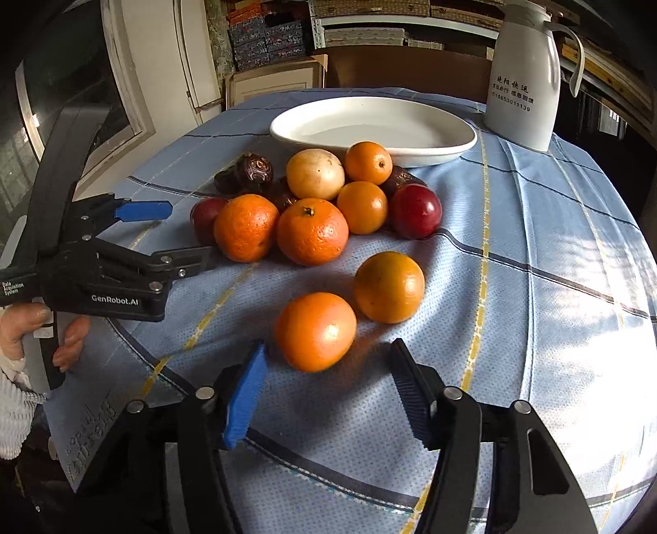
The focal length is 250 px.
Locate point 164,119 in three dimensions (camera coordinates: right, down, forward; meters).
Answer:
(-0.899, -0.864, 0.935)

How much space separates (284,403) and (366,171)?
0.156 metres

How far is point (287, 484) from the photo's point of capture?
0.086m

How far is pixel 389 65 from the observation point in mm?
840

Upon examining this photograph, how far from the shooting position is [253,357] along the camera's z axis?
10.1cm

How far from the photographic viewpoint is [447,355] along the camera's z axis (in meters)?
0.120

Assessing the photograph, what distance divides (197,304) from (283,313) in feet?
0.265

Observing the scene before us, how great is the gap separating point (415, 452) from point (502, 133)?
480 millimetres

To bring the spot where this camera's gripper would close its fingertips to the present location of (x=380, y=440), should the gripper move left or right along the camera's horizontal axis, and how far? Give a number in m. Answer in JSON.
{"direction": "right", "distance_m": 0.022}

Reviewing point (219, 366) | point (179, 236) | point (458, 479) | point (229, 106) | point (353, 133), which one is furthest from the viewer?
point (229, 106)

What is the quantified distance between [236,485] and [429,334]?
12.8 centimetres

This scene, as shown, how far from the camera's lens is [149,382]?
0.392 feet

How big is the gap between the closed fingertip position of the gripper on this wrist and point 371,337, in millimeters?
22

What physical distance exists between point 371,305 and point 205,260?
0.359 feet

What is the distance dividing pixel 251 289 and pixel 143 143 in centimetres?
137.2

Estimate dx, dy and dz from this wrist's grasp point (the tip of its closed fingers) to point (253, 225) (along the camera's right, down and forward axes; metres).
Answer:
(-0.049, -0.070, 0.020)

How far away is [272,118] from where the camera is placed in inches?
16.36

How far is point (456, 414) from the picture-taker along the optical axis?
0.062 meters

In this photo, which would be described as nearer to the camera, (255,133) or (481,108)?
(255,133)

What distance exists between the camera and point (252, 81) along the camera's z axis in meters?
1.052

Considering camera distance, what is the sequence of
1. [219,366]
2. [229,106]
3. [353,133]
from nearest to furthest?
[219,366] < [353,133] < [229,106]

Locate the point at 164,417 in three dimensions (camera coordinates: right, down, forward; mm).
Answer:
(-56, 46, 62)

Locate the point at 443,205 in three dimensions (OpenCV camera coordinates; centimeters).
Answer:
(9.7, -6.3, 19.5)

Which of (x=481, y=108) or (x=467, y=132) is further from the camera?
(x=481, y=108)

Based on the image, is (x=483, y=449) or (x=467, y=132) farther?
(x=467, y=132)

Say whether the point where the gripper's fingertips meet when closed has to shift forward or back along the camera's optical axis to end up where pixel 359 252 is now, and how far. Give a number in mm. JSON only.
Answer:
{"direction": "forward", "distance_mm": 42}

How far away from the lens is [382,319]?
12.5 centimetres
